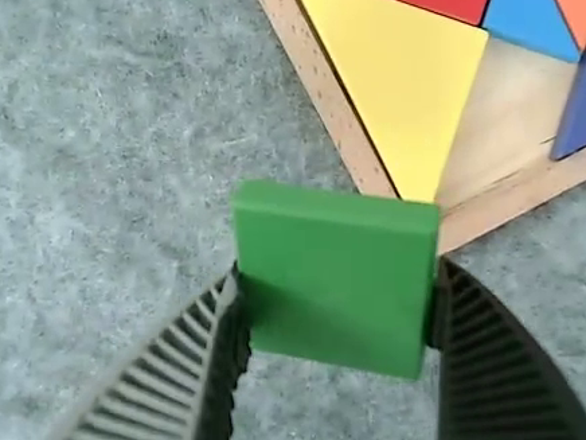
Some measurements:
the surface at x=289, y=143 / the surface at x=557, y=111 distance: 0.086 metres
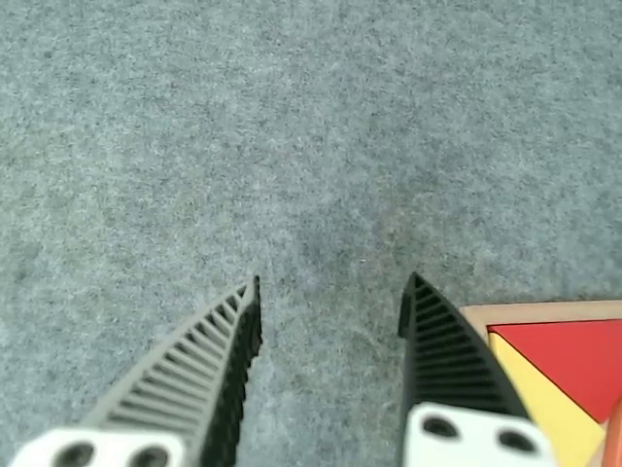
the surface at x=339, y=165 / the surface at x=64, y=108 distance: 0.122 metres
